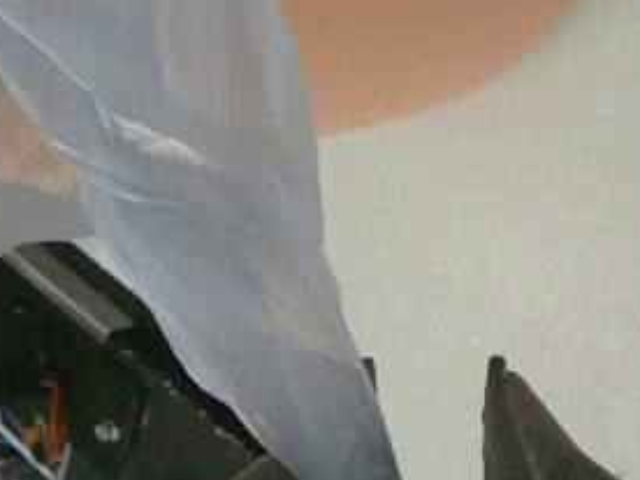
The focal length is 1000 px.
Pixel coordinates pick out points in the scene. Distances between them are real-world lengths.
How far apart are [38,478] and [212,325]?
1.917 ft

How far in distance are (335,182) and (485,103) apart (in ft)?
0.292

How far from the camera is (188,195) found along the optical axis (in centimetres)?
11.9

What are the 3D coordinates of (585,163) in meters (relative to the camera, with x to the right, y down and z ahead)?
(0.104, -0.030, 0.384)

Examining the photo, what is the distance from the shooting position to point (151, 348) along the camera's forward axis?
57.0 centimetres

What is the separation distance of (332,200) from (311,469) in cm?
36.8

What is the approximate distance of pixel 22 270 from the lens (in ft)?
2.030

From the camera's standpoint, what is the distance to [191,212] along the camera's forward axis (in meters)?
0.119

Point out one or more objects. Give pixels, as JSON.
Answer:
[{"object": "bag", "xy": [142, 70]}]

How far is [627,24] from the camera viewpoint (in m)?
0.364

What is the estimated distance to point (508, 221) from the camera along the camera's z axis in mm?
410

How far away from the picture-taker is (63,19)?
0.121 meters

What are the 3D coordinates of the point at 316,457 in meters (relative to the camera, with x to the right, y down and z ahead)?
(0.000, 0.023, 0.106)

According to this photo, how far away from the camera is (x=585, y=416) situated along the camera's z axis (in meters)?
0.401
